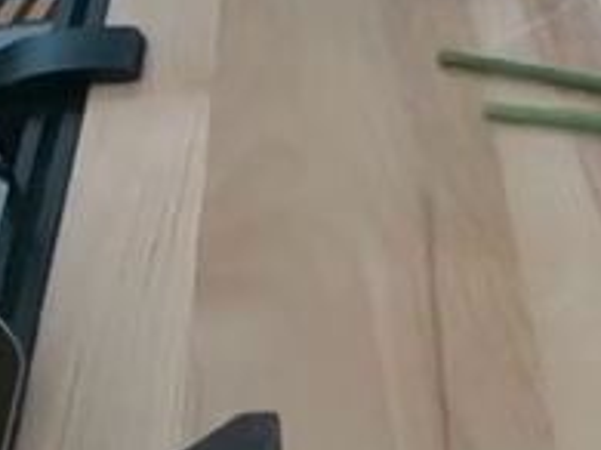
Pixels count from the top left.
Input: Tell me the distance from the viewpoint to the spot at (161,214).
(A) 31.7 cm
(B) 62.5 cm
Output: (A)
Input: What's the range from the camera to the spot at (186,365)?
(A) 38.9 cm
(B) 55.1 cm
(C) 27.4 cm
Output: (C)
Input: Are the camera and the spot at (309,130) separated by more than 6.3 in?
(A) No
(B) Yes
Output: (B)
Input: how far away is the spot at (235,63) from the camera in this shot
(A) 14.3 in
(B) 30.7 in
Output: (A)
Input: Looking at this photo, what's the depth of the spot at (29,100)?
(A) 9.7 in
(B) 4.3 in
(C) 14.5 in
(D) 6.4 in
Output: (C)
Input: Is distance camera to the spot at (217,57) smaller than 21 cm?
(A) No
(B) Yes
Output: (A)
